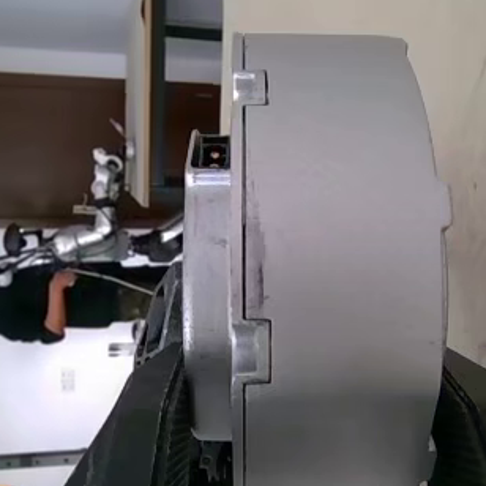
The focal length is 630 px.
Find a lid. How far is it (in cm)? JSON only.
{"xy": [209, 286], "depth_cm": 8.5}
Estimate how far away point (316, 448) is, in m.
0.08
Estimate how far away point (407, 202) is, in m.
0.07
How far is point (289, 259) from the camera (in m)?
0.07
